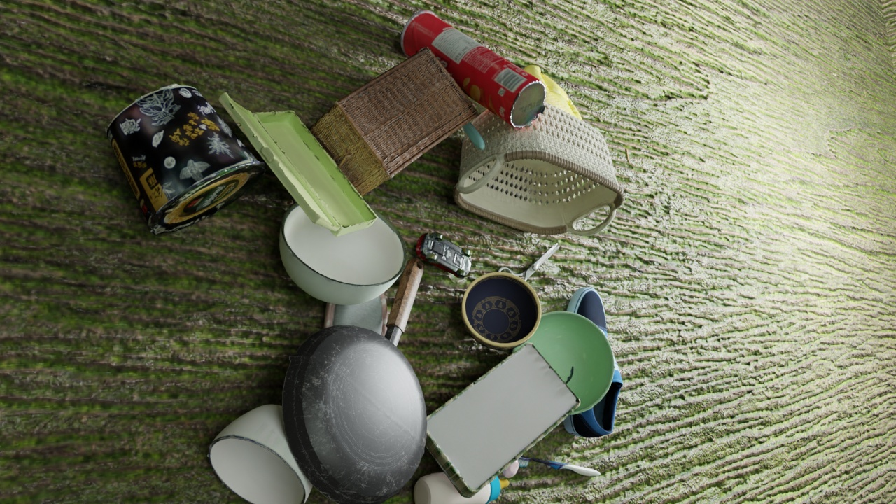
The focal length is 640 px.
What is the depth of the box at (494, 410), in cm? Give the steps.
Edges: (440, 466), (554, 371)
Physical size across the line of sight ≈ 19.8 cm
Apparent size = √((554 - 440)² + (466 - 371)²) = 148 px
Distance = focal length · physical size / apparent size = 640 · 19.8 / 148 = 85.6 cm
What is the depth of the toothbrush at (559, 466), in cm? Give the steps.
Edges: (518, 461), (599, 472)
Physical size across the line of sight ≈ 12.6 cm
Apparent size = √((599 - 518)² + (472 - 461)²) = 82 px
Distance = focal length · physical size / apparent size = 640 · 12.6 / 82 = 98.3 cm
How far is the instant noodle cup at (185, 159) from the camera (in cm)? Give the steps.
Edges: (154, 91), (215, 212)
Physical size across the line of sight ≈ 14.4 cm
Apparent size = √((215 - 154)² + (212 - 91)²) = 136 px
Distance = focal length · physical size / apparent size = 640 · 14.4 / 136 = 67.8 cm
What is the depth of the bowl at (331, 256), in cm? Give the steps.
Edges: (279, 253), (406, 253)
Physical size across the line of sight ≈ 15.2 cm
Apparent size = 406 - 279 = 127 px
Distance = focal length · physical size / apparent size = 640 · 15.2 / 127 = 76.6 cm
